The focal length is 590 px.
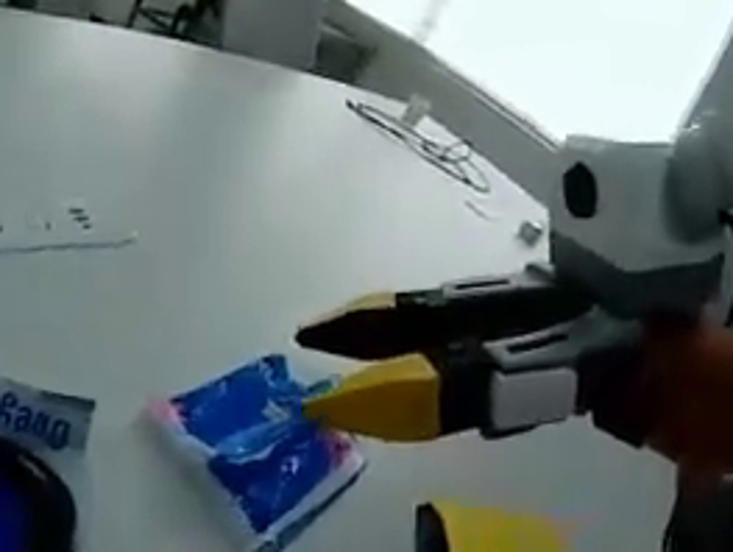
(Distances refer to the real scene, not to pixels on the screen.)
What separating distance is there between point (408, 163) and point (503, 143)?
125.9cm

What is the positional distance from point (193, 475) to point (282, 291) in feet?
0.79

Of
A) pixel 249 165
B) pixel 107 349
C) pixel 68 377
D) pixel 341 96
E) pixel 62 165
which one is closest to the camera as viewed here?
pixel 68 377

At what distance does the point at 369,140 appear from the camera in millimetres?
1183

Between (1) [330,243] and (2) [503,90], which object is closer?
(1) [330,243]

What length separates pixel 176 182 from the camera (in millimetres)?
569

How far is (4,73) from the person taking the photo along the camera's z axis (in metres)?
0.56

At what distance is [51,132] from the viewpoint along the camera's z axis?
508mm

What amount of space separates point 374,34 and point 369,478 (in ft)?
8.11

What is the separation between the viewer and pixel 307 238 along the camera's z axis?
0.64m

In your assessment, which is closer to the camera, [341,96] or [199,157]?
[199,157]

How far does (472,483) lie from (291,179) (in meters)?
0.46

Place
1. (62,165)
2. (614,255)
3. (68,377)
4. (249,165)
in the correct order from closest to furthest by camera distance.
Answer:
(614,255) < (68,377) < (62,165) < (249,165)

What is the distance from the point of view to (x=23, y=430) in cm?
23.9

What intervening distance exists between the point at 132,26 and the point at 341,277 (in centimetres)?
277.2

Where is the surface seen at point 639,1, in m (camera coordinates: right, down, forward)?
(1.183, -1.035, 2.001)

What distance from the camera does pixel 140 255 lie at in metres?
0.44

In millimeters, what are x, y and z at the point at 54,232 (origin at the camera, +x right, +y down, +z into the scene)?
(-231, -32, 392)

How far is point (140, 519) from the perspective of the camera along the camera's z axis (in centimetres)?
26.1

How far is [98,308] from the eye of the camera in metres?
0.36

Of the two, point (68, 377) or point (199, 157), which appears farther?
point (199, 157)

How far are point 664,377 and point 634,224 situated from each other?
2.43 inches

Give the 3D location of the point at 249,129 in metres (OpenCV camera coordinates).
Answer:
(-0.166, -0.214, 0.826)
